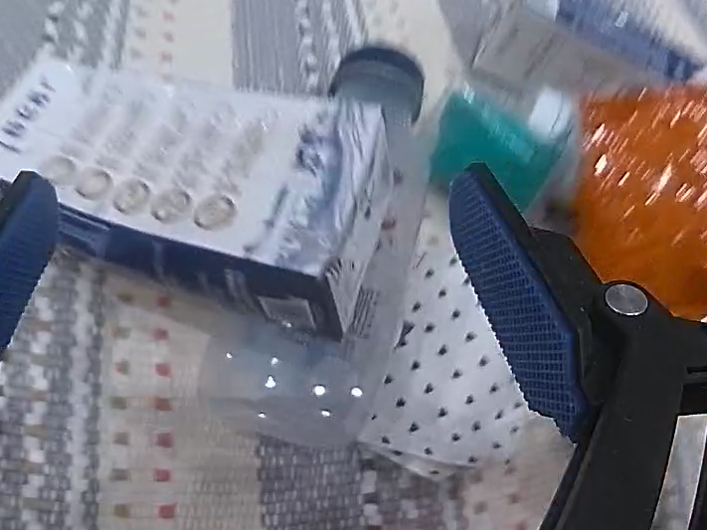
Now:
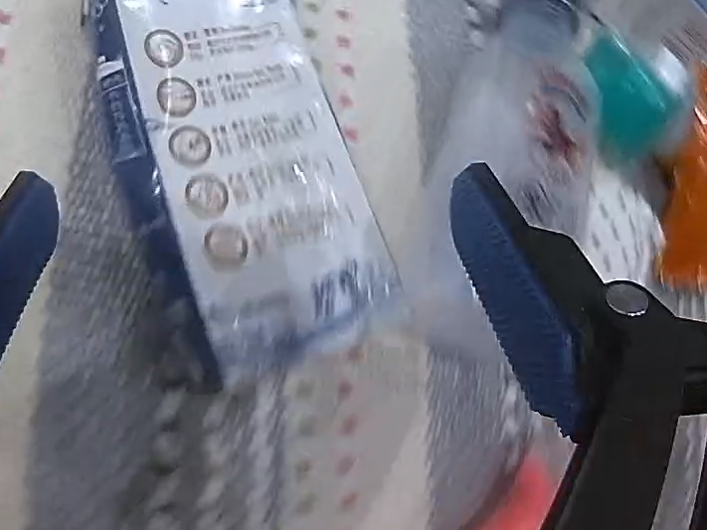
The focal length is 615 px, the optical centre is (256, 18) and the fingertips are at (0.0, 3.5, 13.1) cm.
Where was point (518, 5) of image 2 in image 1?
[345, 85]
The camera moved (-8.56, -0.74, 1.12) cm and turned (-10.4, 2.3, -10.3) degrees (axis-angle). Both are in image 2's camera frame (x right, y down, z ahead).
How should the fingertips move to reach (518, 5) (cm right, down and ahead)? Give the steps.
In image 1: (345, 85)
Lens distortion: too large to triangulate
Depth ≈ 24.9 cm
Right of the camera ≈ 11.3 cm
Down from the camera ≈ -0.6 cm
From the fingertips = (right, down, depth) − fingertips = (11.3, -0.6, 24.9) − (0.0, 3.5, 13.1) = (11.3, -4.1, 11.8) cm
Would the fingertips close on that exact spot? no
